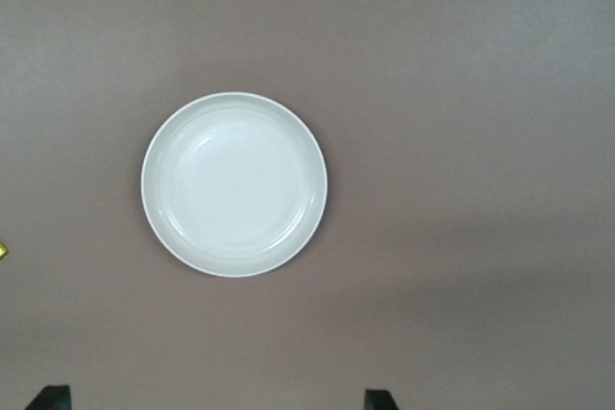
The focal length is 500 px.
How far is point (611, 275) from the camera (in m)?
0.570
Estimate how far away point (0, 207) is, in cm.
56.3
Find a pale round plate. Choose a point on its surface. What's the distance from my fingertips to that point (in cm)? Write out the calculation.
Where the fingertips would meet: at (222, 400), depth: about 16.4 cm
Pale round plate: at (233, 178), depth: about 55.1 cm
Forward = object depth - fingertip depth = 55.1 - 16.4 = 38.7 cm
Right of the fingertips: about -1.3 cm
Down from the fingertips: about -10.5 cm
Straight-line distance = sqrt(forward^2 + right^2 + down^2) = sqrt(38.7^2 + (-1.3)^2 + (-10.5)^2) = 40.1 cm
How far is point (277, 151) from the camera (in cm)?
54.5
